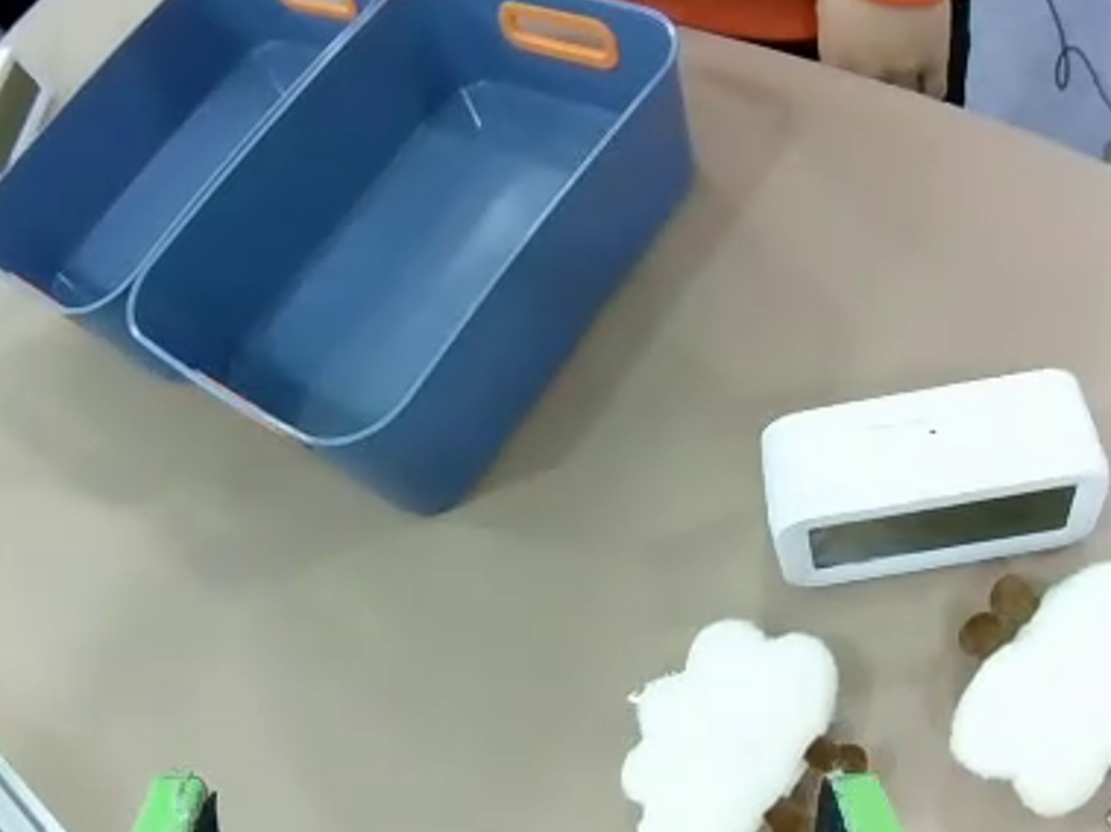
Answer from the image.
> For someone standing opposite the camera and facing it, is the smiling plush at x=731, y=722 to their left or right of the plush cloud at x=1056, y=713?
right
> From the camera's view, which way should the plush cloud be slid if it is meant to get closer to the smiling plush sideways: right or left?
left
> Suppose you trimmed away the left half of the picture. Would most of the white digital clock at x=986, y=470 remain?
yes
